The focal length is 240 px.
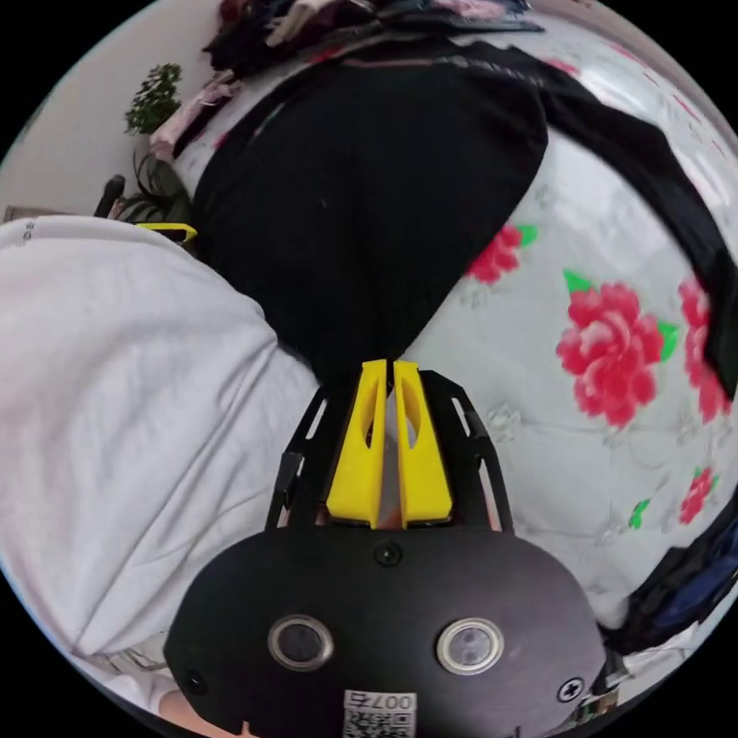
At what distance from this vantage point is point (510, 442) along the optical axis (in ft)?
0.506

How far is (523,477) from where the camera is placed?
15.1 cm

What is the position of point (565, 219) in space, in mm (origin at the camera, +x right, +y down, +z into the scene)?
(172, -133, 140)

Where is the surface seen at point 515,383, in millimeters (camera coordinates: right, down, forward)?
(109, 11, 157)

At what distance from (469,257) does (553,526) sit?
0.797 ft

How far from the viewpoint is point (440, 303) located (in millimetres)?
185

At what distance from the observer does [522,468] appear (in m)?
0.151

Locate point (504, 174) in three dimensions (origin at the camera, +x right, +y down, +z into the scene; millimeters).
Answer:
(120, -176, 148)

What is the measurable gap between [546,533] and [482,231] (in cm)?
26.7

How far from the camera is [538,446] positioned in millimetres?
148

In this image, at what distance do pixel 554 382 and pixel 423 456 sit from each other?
146 mm

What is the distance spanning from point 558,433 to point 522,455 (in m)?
0.034

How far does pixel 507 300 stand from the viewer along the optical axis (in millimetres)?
162

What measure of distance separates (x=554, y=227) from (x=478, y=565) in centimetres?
24.0

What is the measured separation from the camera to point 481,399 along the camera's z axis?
0.165m

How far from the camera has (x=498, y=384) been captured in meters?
0.161

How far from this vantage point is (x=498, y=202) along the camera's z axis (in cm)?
15.6

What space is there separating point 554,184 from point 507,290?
0.132 meters
